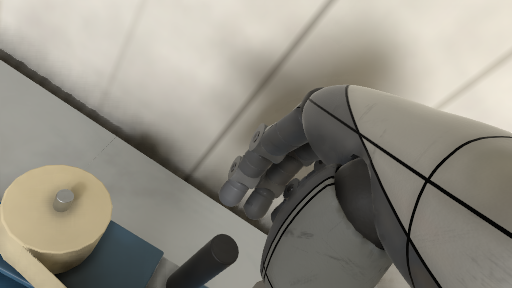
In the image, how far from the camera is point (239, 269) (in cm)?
41.5

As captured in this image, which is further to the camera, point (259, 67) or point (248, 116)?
point (248, 116)

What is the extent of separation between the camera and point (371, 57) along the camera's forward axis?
32.8 centimetres

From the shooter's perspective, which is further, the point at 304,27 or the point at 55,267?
the point at 304,27

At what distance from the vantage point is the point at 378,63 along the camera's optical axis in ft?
1.081

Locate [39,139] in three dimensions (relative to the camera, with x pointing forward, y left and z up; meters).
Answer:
(0.372, 0.236, 0.005)

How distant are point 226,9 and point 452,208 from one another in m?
0.318

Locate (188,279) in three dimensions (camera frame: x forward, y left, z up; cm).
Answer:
(24.8, 4.9, -9.8)

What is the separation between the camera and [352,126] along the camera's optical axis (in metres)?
0.096

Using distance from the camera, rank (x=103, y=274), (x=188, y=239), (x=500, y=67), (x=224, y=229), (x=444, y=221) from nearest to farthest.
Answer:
(x=444, y=221) < (x=103, y=274) < (x=500, y=67) < (x=188, y=239) < (x=224, y=229)

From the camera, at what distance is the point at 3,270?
217mm

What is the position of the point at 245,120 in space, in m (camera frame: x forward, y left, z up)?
(0.410, 0.013, 0.028)

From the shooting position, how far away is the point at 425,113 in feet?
0.272

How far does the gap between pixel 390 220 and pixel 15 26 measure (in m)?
0.495

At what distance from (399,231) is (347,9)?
0.926 ft

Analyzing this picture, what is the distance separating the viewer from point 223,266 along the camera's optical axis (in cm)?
22.6

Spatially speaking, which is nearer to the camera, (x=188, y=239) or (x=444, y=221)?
(x=444, y=221)

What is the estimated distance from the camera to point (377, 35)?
12.39 inches

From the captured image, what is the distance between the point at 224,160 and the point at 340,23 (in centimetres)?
22.9

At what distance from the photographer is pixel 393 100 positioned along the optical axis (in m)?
0.097

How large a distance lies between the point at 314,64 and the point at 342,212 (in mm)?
284

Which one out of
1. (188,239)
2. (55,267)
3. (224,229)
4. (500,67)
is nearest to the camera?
(55,267)

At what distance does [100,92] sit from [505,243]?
46.5 centimetres
